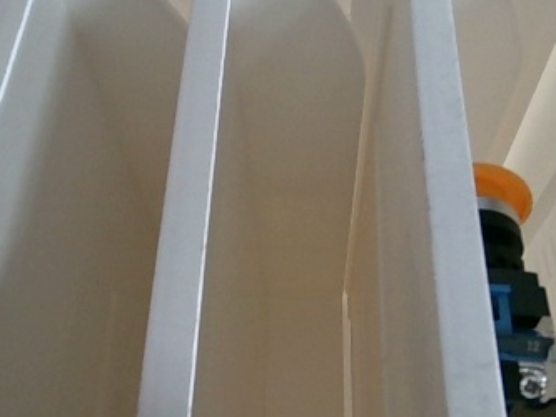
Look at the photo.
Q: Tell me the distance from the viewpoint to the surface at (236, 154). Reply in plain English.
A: About 23.5 cm from the camera.
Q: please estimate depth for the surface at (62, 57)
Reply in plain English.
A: I'd estimate 24.0 cm.
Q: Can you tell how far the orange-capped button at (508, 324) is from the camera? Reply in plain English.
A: The depth is 16.9 cm.
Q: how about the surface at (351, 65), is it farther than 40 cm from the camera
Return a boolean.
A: false
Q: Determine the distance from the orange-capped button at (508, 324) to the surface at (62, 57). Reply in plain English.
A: Just about 17.9 cm.
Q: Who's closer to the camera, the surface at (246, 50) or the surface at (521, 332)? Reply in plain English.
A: It looks like the surface at (521, 332) is nearer.
